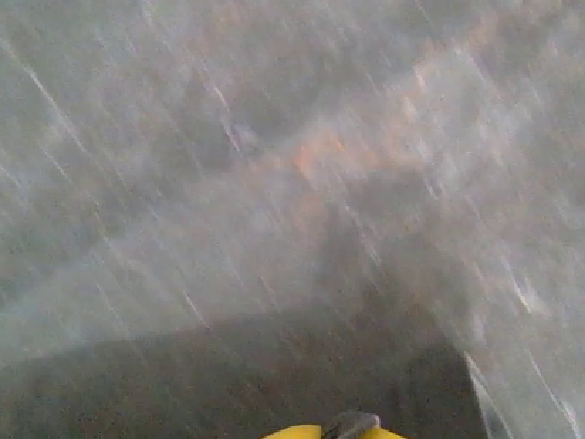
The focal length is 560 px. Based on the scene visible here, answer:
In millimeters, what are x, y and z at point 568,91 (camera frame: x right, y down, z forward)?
(83, -39, 162)

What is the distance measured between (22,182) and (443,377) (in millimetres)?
153

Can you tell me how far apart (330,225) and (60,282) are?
0.09 m

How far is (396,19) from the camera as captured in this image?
170 mm

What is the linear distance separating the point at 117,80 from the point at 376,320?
114 mm

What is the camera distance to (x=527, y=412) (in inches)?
6.58

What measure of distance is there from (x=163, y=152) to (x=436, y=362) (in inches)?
4.36

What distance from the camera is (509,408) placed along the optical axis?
168mm

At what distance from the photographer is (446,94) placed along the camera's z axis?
0.17 metres

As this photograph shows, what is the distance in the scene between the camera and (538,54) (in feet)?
0.54

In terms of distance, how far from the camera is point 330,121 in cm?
17.5

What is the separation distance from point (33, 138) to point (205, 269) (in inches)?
2.84

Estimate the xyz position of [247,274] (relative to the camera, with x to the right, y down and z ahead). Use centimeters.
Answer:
(-1.4, 1.8, 18.1)

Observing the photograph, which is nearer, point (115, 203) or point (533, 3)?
point (533, 3)

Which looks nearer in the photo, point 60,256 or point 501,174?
point 501,174

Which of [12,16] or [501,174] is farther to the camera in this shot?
[12,16]

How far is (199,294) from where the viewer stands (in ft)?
0.60

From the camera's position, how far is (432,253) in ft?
0.56

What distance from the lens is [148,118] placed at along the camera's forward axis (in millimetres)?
185

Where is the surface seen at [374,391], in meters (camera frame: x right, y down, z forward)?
(0.026, 0.056, 0.175)

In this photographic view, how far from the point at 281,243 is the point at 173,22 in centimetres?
7.8
